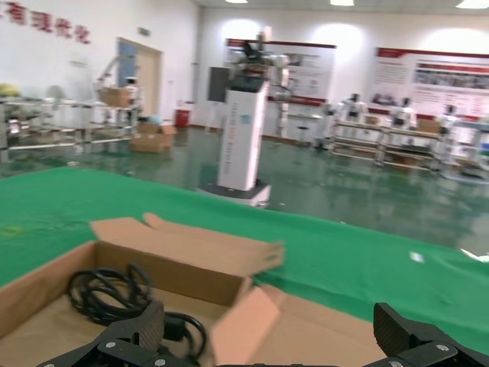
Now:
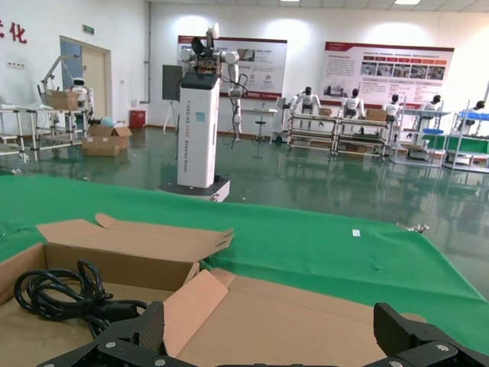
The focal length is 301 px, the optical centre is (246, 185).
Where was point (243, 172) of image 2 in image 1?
[282, 177]
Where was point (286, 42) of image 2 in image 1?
[336, 47]
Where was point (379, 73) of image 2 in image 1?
[434, 82]
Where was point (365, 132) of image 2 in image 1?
[415, 144]
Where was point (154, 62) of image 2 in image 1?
[202, 64]
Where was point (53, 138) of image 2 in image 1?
[104, 132]
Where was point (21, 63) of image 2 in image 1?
[82, 62]
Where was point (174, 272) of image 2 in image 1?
[222, 283]
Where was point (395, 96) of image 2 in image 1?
[451, 107]
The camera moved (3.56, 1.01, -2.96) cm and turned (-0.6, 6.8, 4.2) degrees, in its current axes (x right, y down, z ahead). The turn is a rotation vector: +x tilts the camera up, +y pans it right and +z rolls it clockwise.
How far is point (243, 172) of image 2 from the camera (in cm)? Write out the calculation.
Match in image 1: (282, 177)
Lens distortion: small
Corrected for the turn = (282, 177) rotated by (0.6, -6.8, -4.2) degrees = (245, 173)
Disparity in x = 245 - 243 = 2 px, too small to triangulate
Depth ≈ 421.7 cm
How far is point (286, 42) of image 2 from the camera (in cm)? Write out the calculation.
Match in image 1: (336, 47)
Lens distortion: small
Corrected for the turn = (336, 47) rotated by (0.6, -6.8, -4.2) degrees = (288, 42)
Disparity in x = 288 - 286 = 2 px, too small to triangulate
Depth ≈ 607.9 cm
